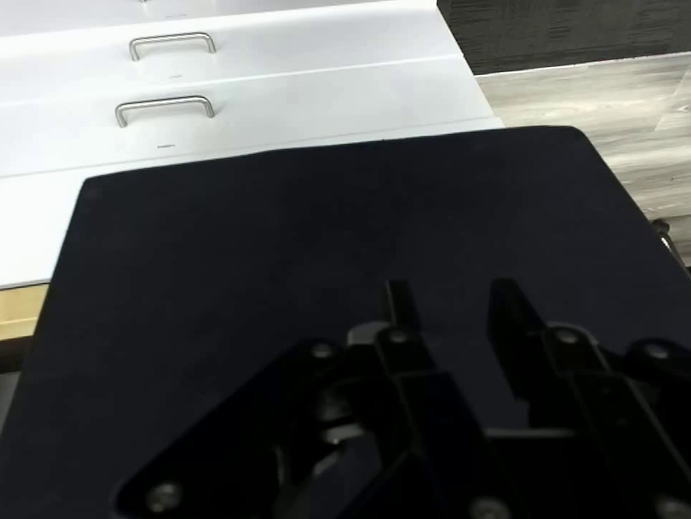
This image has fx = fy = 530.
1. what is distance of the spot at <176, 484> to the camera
Approximately 82mm.
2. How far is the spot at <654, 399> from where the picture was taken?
It's 114mm away.
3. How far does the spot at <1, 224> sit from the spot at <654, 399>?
That's roughly 599mm.
